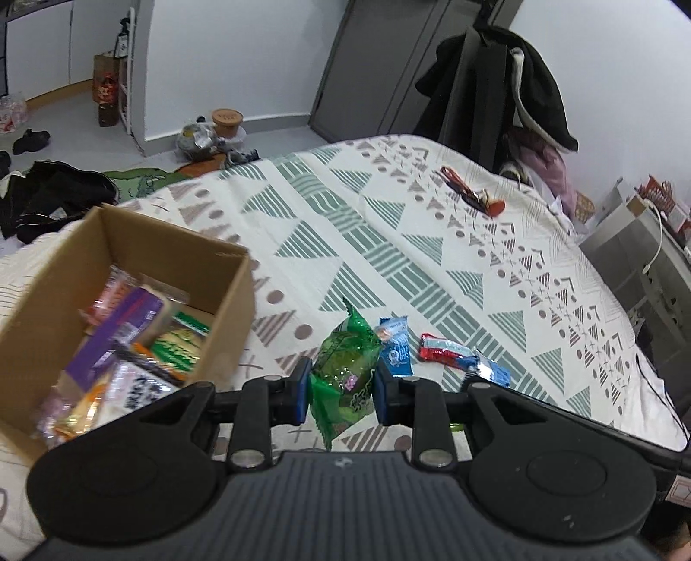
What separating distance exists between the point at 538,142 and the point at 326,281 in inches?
30.44

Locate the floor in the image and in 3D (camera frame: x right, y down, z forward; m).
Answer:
(163,159), at (-0.740, -0.530, 1.108)

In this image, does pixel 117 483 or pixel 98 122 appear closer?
pixel 117 483

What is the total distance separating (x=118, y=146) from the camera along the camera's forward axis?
3.548 ft

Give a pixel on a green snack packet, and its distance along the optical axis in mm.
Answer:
[346, 376], 131 mm

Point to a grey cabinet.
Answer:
(639, 259)

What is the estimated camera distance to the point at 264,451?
0.063m

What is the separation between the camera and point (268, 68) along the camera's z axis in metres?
1.188

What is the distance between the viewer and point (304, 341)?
11.75 inches

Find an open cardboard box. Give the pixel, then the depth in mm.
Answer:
(225, 311), 193 mm

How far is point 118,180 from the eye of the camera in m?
0.961

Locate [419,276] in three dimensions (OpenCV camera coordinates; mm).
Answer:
(99, -14, 404)

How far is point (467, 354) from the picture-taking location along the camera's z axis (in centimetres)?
32.4

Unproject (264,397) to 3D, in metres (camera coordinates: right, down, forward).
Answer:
(-0.023, 0.032, 0.089)

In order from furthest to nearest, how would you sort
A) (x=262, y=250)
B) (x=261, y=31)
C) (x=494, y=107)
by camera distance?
(x=261, y=31) → (x=494, y=107) → (x=262, y=250)

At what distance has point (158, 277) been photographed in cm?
25.4

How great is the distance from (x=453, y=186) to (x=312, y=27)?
1.199m

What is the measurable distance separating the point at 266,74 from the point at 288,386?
153.0 centimetres

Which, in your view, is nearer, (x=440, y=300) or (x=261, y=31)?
(x=440, y=300)

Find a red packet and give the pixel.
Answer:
(441,350)

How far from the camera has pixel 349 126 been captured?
4.830ft

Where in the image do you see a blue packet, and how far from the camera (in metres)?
(395, 350), 0.292 metres

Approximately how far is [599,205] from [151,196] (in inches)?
48.46
